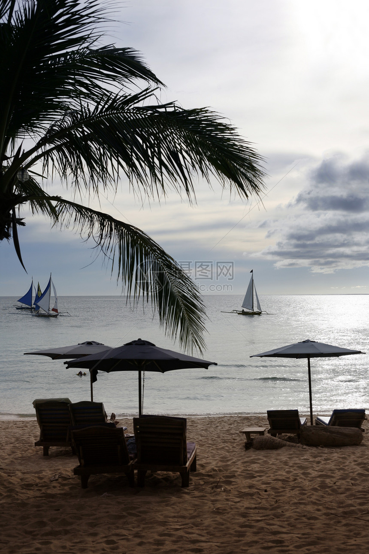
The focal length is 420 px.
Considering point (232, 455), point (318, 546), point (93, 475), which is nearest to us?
point (318, 546)

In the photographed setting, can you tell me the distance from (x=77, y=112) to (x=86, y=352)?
17.3ft

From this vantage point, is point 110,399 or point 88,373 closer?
point 110,399

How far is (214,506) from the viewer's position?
4.91 m

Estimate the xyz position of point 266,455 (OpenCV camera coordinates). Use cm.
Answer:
(152, 329, 779)

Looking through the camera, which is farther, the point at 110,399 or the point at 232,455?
the point at 110,399

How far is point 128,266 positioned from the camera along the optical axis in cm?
488

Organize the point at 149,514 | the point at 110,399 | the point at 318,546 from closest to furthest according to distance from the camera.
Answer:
the point at 318,546
the point at 149,514
the point at 110,399

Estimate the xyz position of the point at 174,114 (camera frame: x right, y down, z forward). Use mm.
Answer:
(-110, -1767, 4590)

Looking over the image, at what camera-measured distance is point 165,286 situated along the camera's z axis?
16.2 ft

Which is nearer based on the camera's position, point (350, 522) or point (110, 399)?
point (350, 522)

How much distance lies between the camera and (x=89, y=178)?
5.11 metres

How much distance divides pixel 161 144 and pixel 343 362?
33.7 m

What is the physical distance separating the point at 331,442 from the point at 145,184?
6670 mm

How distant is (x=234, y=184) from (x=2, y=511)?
4476 mm

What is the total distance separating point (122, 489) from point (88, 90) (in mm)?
5019

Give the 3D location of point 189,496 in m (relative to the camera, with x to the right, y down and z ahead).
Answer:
(0.06, 2.76, 5.32)

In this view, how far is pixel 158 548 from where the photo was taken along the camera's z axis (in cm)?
379

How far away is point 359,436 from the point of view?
8.50 metres

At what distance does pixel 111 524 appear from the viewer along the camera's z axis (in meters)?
4.37

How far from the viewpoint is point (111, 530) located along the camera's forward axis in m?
4.21

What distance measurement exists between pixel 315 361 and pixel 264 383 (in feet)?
37.4

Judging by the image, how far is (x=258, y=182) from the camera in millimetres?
4605
